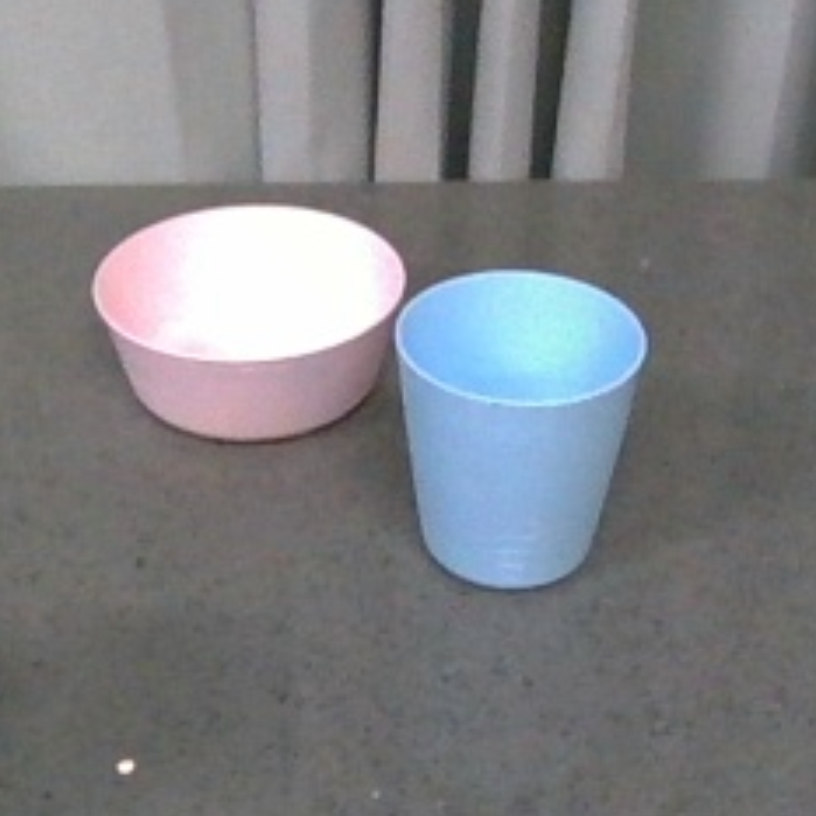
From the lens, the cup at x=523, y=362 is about 46.5 cm away.
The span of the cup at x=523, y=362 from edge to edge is 6.5 cm.
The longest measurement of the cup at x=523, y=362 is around 10.2 cm.
